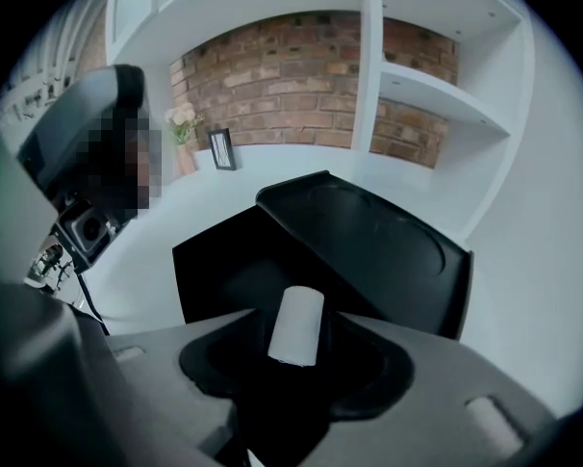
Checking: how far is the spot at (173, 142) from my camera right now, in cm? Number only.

46.5

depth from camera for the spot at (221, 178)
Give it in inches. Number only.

18.6

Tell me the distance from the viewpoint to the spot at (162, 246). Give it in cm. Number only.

25.7

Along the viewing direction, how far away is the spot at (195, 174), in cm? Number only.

54.7

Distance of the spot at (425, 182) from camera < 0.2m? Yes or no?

No

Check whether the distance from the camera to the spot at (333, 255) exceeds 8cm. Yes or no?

Yes

